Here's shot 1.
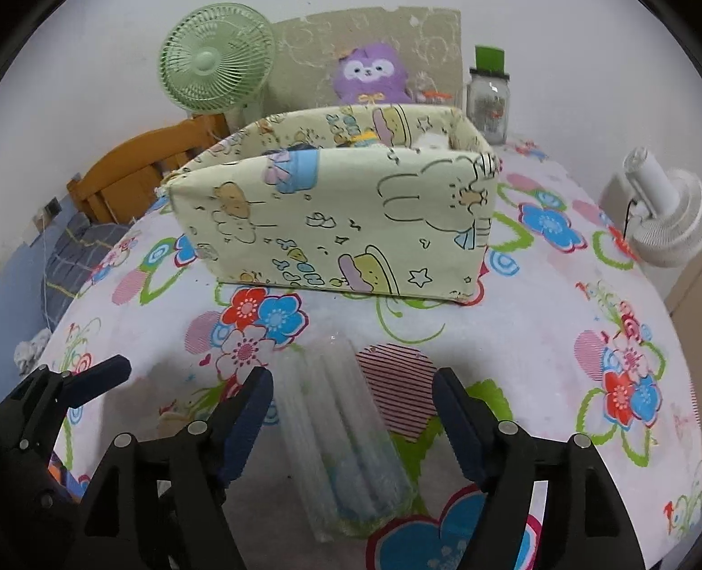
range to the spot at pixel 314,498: 100 mm
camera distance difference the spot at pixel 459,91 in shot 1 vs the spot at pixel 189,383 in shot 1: 297 mm
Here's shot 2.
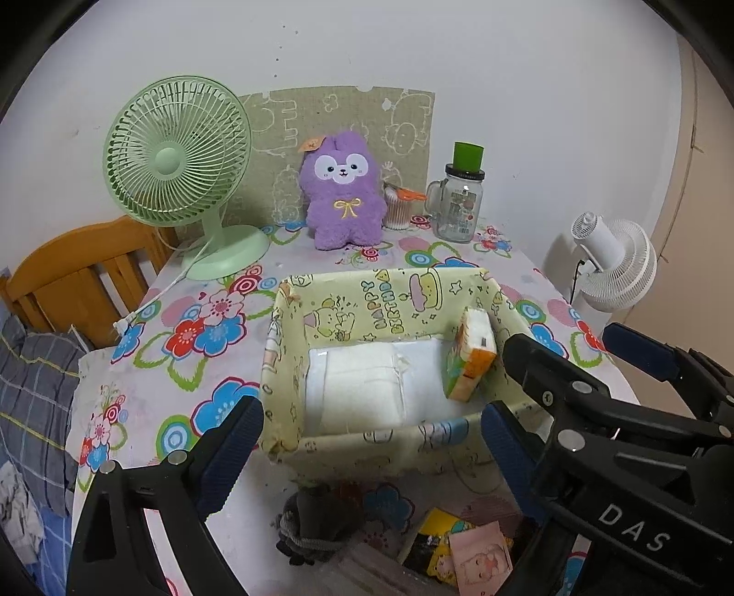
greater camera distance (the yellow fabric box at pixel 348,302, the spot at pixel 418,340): The spot at pixel 418,340
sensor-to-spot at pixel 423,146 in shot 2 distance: 489 mm
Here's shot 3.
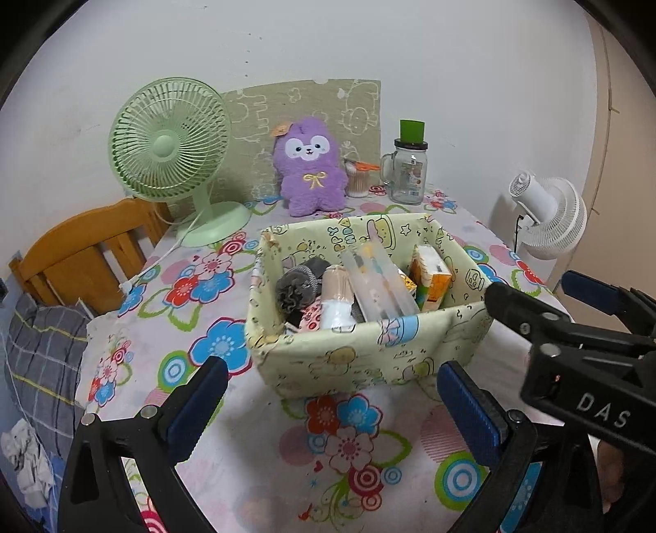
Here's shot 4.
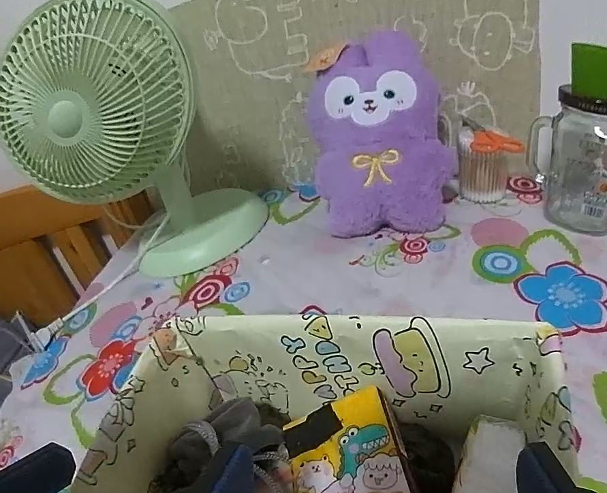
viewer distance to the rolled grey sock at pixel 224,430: 181 mm
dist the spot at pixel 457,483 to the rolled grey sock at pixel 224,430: 109 mm
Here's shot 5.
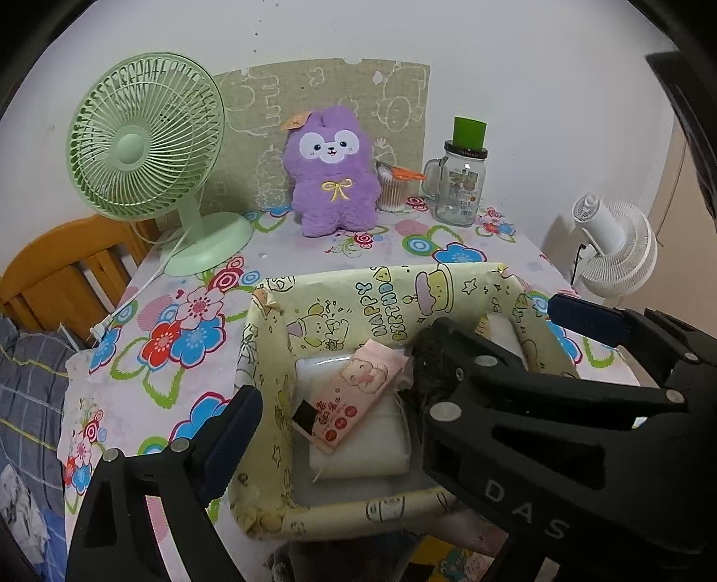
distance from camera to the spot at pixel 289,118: 376 mm
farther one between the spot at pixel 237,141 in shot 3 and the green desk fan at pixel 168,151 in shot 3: The spot at pixel 237,141 in shot 3
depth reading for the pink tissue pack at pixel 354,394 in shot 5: 188 mm
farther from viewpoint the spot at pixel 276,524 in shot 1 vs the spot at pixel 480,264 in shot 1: The spot at pixel 480,264 in shot 1
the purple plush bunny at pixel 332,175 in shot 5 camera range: 359 mm
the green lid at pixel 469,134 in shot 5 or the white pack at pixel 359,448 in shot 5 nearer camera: The white pack
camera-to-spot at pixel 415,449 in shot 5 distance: 183 mm
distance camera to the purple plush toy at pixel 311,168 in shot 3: 451 mm
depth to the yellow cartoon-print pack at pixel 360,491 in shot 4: 139 mm
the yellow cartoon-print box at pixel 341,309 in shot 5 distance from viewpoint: 203 mm
